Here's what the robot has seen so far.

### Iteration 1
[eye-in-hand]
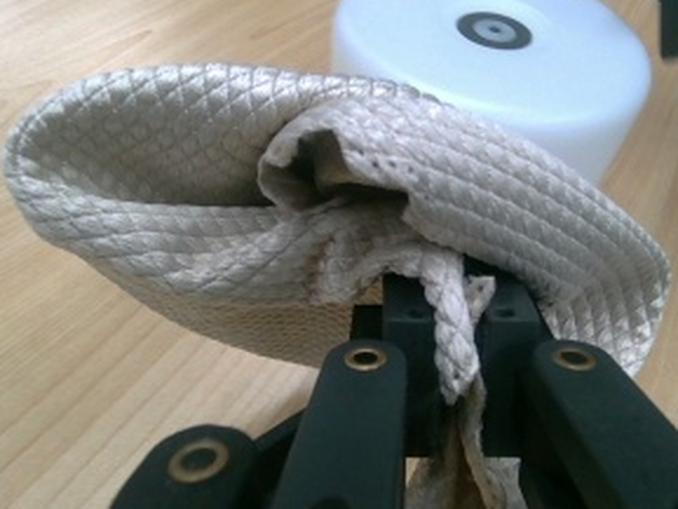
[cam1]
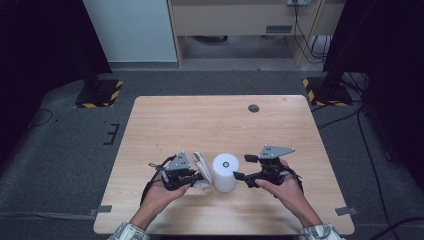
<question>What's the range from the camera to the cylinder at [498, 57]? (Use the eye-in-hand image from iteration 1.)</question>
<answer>Approximately 115 mm.</answer>

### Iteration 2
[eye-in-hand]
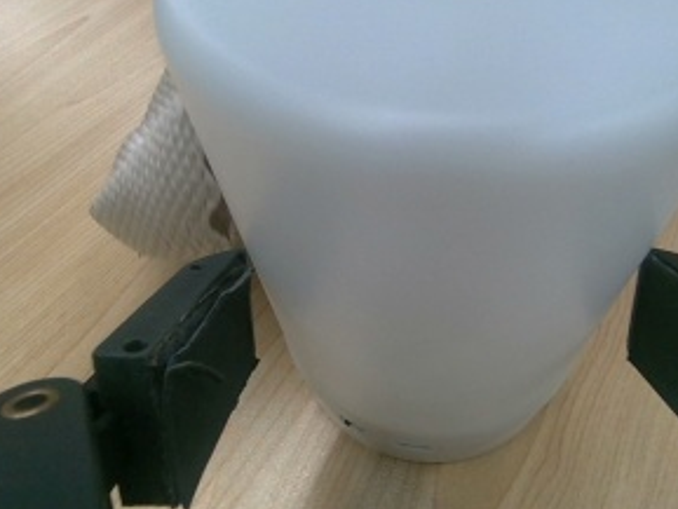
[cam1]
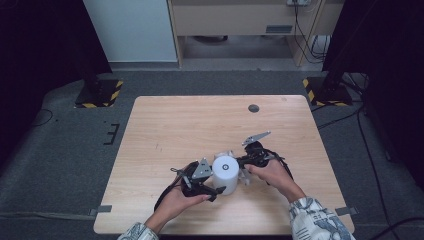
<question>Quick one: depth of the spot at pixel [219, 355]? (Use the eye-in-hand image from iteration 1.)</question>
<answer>Approximately 196 mm.</answer>
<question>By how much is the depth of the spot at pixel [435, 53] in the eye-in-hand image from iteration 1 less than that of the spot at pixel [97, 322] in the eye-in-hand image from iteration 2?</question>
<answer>62 mm.</answer>
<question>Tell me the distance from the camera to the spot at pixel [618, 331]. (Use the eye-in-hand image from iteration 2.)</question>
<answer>Approximately 157 mm.</answer>
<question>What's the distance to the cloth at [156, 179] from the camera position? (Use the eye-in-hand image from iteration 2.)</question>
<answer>Approximately 138 mm.</answer>
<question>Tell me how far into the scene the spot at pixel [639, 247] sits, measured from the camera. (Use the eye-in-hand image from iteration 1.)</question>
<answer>Approximately 84 mm.</answer>
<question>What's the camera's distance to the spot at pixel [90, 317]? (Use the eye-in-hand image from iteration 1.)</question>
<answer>Approximately 203 mm.</answer>
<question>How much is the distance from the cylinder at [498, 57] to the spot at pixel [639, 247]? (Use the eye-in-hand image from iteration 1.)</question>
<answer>Approximately 56 mm.</answer>
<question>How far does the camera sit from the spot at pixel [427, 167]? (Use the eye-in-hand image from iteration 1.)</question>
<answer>Approximately 71 mm.</answer>
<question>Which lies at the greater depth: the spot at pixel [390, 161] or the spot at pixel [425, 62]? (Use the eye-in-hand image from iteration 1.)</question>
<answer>The spot at pixel [425, 62].</answer>
